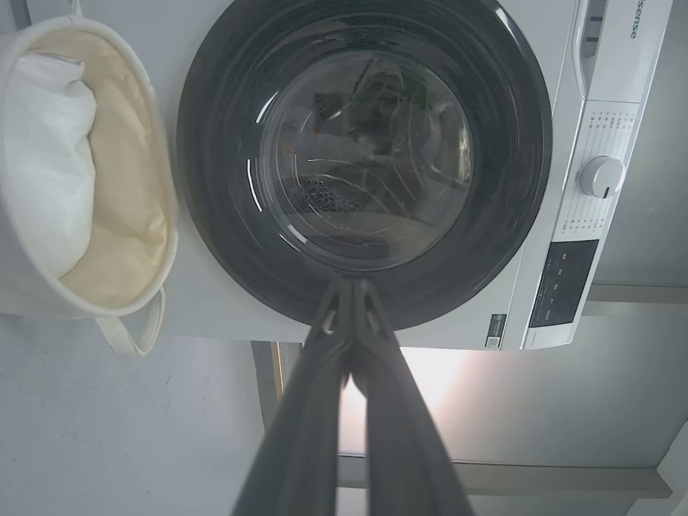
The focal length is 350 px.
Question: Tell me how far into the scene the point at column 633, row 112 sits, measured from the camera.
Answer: It's roughly 401 mm from the lens.

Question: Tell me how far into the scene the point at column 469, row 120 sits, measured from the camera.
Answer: It's roughly 440 mm from the lens.

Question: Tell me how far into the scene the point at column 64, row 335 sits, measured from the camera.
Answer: It's roughly 596 mm from the lens.

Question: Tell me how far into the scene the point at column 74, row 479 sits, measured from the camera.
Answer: It's roughly 631 mm from the lens.

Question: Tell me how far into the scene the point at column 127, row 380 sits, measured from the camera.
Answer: It's roughly 766 mm from the lens.

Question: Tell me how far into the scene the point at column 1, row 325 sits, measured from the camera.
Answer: It's roughly 487 mm from the lens.

